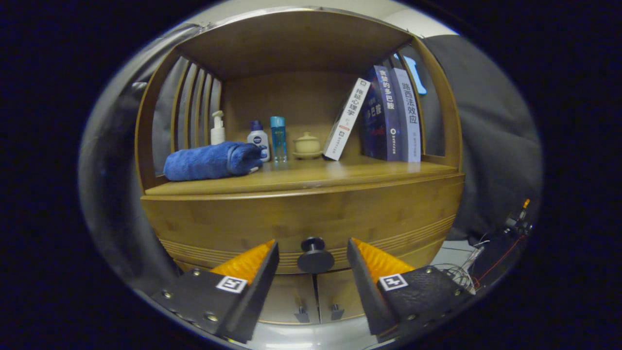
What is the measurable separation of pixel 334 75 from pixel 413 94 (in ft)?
1.070

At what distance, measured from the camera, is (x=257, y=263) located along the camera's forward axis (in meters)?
0.100

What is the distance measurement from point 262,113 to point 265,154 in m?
0.172

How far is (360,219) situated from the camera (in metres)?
0.173

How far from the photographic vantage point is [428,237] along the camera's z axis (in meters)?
0.198

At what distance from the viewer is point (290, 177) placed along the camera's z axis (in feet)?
0.639

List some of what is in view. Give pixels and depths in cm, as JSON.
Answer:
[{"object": "round black knob", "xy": [315, 255], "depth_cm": 13.6}, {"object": "rolled blue towel", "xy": [211, 161], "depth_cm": 20.1}]

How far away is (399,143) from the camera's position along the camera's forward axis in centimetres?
29.8

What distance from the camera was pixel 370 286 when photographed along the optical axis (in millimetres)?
67

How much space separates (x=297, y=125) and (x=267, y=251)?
0.453m

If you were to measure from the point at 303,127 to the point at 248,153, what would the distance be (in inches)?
11.30

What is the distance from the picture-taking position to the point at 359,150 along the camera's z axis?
50.8 centimetres

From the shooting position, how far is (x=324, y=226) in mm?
169

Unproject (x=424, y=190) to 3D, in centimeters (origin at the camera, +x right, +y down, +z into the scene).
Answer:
(15.0, 1.4, 18.0)

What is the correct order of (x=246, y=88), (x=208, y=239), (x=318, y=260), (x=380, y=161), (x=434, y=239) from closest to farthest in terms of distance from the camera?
(x=318, y=260), (x=208, y=239), (x=434, y=239), (x=380, y=161), (x=246, y=88)

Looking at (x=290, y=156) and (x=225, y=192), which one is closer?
(x=225, y=192)

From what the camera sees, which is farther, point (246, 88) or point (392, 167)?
point (246, 88)

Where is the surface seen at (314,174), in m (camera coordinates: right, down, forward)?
(0.000, -0.010, 0.205)
